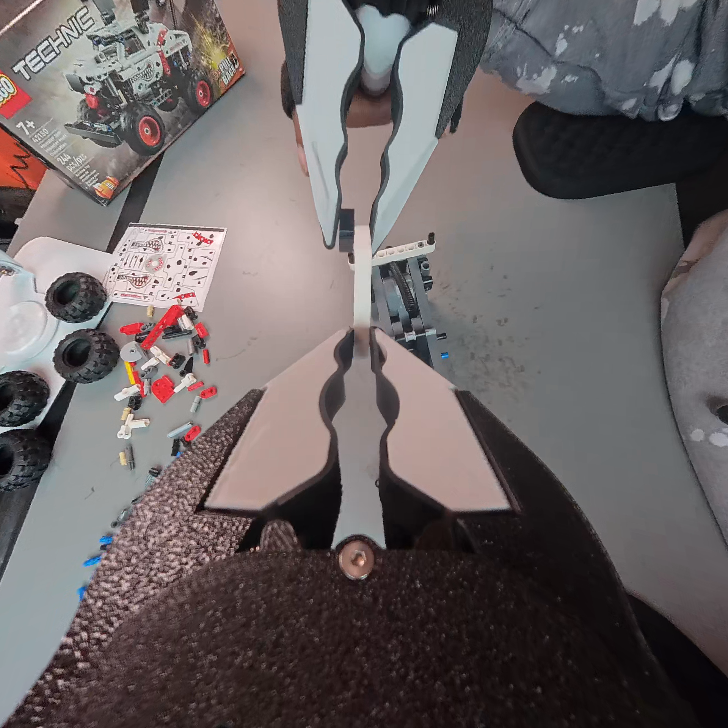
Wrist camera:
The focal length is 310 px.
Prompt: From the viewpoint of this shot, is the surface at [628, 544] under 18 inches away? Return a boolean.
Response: true

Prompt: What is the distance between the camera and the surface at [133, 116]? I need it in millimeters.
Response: roughly 355 millimeters

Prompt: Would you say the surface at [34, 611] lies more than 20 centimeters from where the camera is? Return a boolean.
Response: true

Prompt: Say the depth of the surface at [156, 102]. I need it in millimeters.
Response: roughly 363 millimeters

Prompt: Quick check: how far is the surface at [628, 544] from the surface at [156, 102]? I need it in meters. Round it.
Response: roughly 0.64 meters

